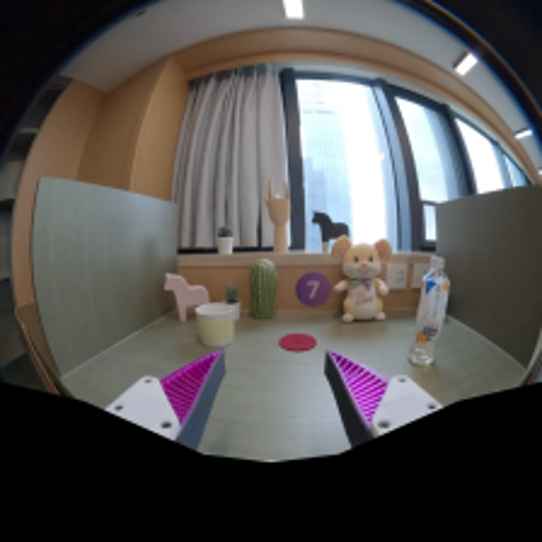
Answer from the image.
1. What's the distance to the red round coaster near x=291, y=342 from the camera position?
481 millimeters
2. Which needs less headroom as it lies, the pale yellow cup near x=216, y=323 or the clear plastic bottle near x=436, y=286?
The pale yellow cup
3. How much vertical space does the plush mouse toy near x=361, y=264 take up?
225 millimeters
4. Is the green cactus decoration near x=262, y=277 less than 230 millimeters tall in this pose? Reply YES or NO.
YES
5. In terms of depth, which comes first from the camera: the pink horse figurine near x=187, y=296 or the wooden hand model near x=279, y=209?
The pink horse figurine
